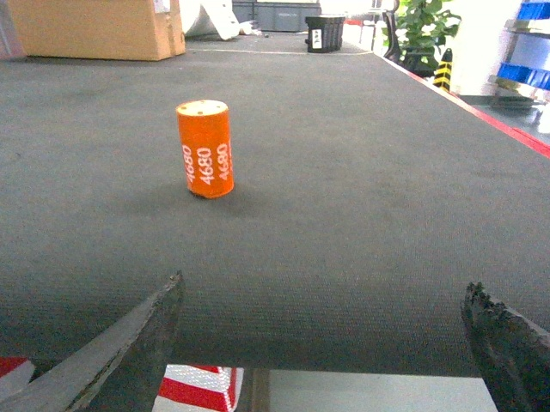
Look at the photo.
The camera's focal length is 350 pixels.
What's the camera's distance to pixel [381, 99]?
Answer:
Approx. 73 cm.
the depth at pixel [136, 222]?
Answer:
Approx. 30 cm.
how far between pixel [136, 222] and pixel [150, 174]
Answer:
Approx. 9 cm.
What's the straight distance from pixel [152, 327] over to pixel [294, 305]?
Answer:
Approx. 17 cm.
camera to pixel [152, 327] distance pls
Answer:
Approx. 8 cm.
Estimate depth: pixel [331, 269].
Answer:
Approx. 26 cm.
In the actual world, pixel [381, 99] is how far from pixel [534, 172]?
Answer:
Approx. 39 cm.
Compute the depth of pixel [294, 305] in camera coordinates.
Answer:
Approx. 24 cm.
